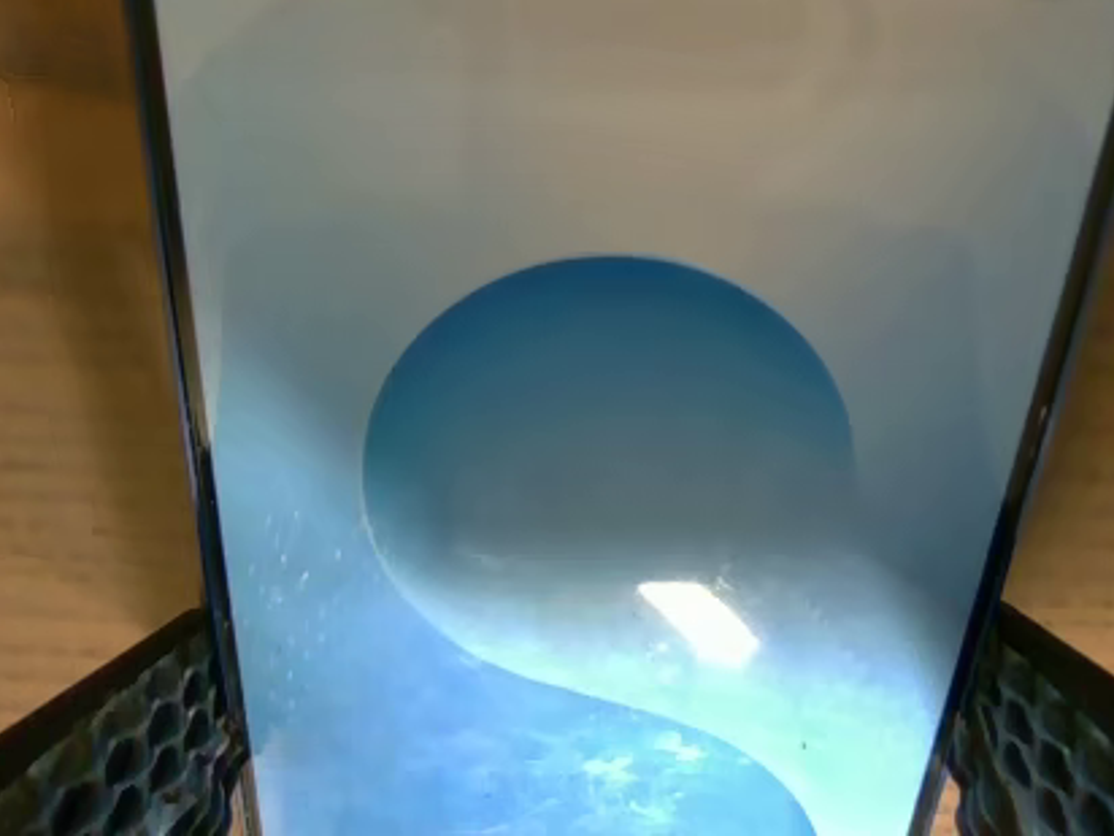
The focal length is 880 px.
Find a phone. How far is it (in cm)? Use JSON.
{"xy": [636, 144], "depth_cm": 6.5}
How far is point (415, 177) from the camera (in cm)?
6.6
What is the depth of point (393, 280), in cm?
6.9
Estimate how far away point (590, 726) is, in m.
0.088
